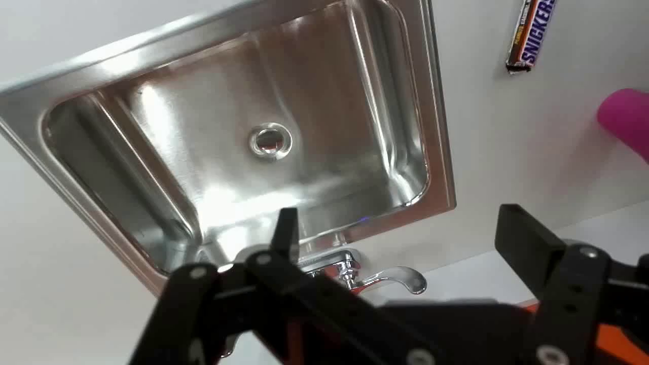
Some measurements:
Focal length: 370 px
### Along the viewing direction, how far away is the spot at pixel column 285, row 138 in centimetres? A rough figure will do. Tell me briefly.
57 cm or so.

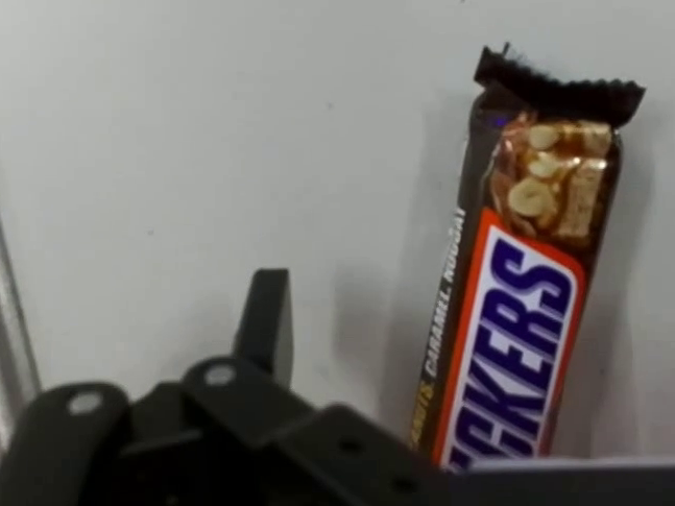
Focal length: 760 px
### Along the viewing direction, how far away is the spot at pixel column 358, row 2 in centimetres? A rough figure will do. Tell me briefly.
16 cm or so.

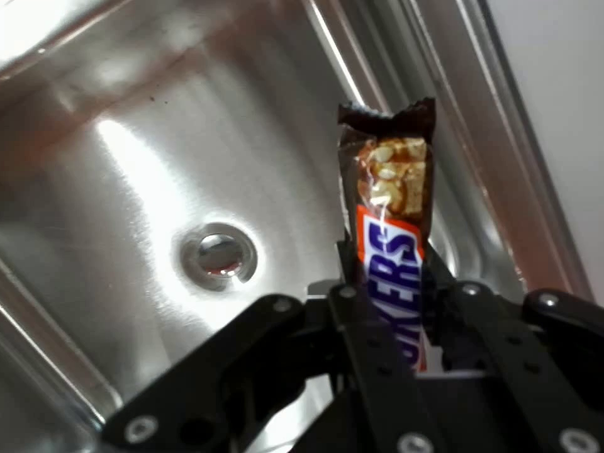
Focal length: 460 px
### Along the viewing direction, how far away is the spot at pixel column 94, row 251 in centimetres? A rough figure will do. Tell me briefly.
40 cm or so.

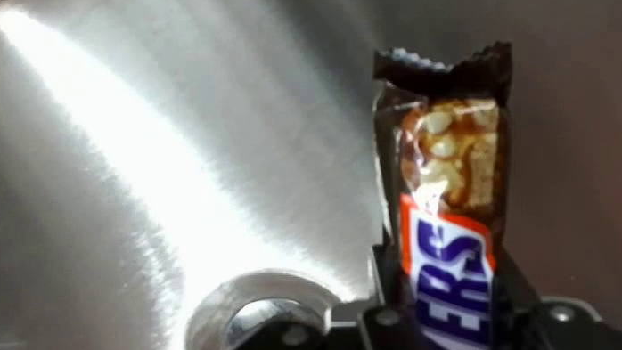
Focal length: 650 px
### Along the viewing direction, how far away is the spot at pixel column 266, row 331 in centimetres? A rough figure will do. Tell me briefly.
12 cm or so.

